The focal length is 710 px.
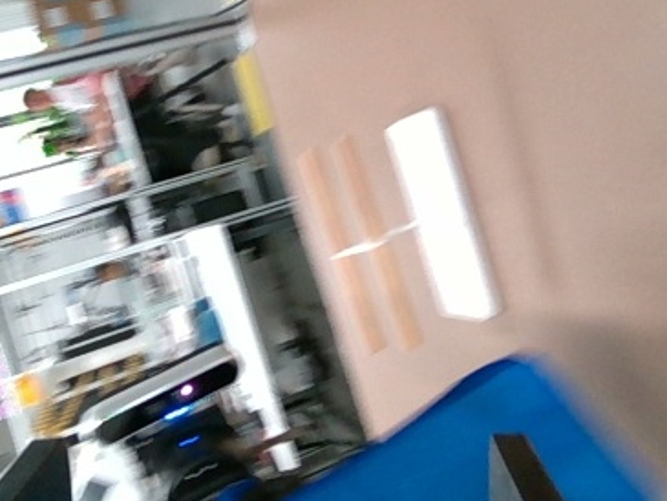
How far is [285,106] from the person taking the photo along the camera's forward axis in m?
1.235

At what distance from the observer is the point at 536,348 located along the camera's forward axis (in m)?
0.709

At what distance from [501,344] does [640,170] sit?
316 millimetres

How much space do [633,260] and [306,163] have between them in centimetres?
54.1

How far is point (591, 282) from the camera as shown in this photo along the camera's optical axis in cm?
59.6

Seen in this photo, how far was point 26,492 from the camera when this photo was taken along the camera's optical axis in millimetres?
132

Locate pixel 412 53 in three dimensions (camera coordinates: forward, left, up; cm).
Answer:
(75.4, -8.5, 21.4)

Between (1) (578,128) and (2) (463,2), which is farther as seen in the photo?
(2) (463,2)

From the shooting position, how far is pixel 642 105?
481 mm

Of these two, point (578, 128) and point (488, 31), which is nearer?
point (578, 128)

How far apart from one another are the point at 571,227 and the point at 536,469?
1.637 feet

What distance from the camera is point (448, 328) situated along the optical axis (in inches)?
34.94

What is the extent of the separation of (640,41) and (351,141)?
0.556 m

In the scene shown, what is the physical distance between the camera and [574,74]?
1.745 ft

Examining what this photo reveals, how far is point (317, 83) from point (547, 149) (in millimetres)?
537

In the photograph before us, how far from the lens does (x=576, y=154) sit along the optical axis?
22.08 inches

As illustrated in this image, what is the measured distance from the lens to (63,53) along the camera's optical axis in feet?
3.809

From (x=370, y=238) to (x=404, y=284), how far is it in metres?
0.086

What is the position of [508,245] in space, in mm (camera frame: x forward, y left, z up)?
(697, -171, 5)

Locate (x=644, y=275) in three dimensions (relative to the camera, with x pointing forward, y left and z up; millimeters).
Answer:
(535, -233, -18)
